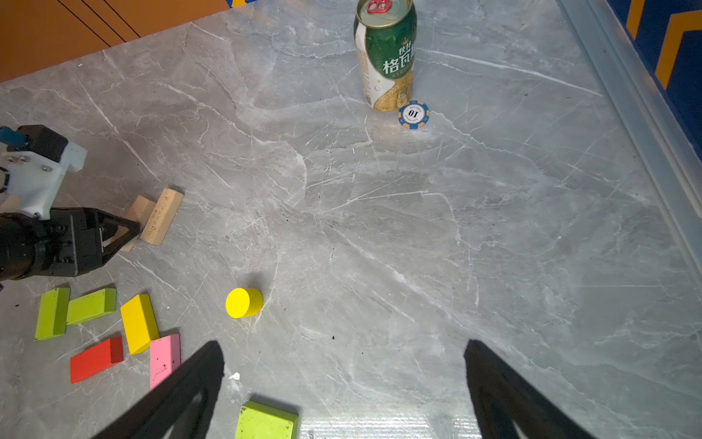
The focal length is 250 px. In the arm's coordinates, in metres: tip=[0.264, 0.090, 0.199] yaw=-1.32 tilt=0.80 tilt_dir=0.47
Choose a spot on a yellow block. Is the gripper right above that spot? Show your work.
Yellow block: pixel (137, 311)
Going straight down, the gripper lands at: (378, 316)
Gap right in the picture: about -0.305 m
Gap up in the picture: about 0.003 m
Picture right, in the arm's axes = (cos(yaw), sin(yaw)) = (cos(-1.32), sin(-1.32)) = (0.248, -0.969)
Picture up, in the arm's axes = (-sin(yaw), cos(yaw)) = (0.969, 0.248)
Move = gap right * picture right + gap up * picture up = -0.305 * (0.248, -0.969) + 0.003 * (0.969, 0.248) = (-0.073, 0.296) m
Goal = tip + move = (0.264, 0.090) + (-0.073, 0.296) = (0.191, 0.386) m
Length of the move = sqrt((-0.073)^2 + 0.296^2) = 0.305 m
Lined up (within 0.02 m)? 0.305 >= 0.02, so no
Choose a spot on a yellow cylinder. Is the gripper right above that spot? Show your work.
Yellow cylinder: pixel (245, 299)
Going straight down, the gripper lands at: (378, 316)
Gap right in the picture: about -0.144 m
Gap up in the picture: about 0.017 m
Picture right, in the arm's axes = (cos(yaw), sin(yaw)) = (cos(-1.32), sin(-1.32)) = (0.248, -0.969)
Picture up, in the arm's axes = (-sin(yaw), cos(yaw)) = (0.969, 0.248)
Move = gap right * picture right + gap up * picture up = -0.144 * (0.248, -0.969) + 0.017 * (0.969, 0.248) = (-0.019, 0.144) m
Goal = tip + move = (0.264, 0.090) + (-0.019, 0.144) = (0.245, 0.234) m
Length of the move = sqrt((-0.019)^2 + 0.144^2) = 0.145 m
Lined up (within 0.02 m)? 0.145 >= 0.02, so no
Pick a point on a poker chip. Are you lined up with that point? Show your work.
Poker chip: pixel (413, 115)
Going straight down, the gripper lands at: (378, 316)
Gap right in the picture: about 0.057 m
Gap up in the picture: about 0.234 m
Picture right, in the arm's axes = (cos(yaw), sin(yaw)) = (cos(-1.32), sin(-1.32)) = (0.248, -0.969)
Picture up, in the arm's axes = (-sin(yaw), cos(yaw)) = (0.969, 0.248)
Move = gap right * picture right + gap up * picture up = 0.057 * (0.248, -0.969) + 0.234 * (0.969, 0.248) = (0.241, 0.003) m
Goal = tip + move = (0.264, 0.090) + (0.241, 0.003) = (0.505, 0.093) m
Length of the move = sqrt(0.241^2 + 0.003^2) = 0.241 m
Lined up (within 0.02 m)? 0.241 >= 0.02, so no
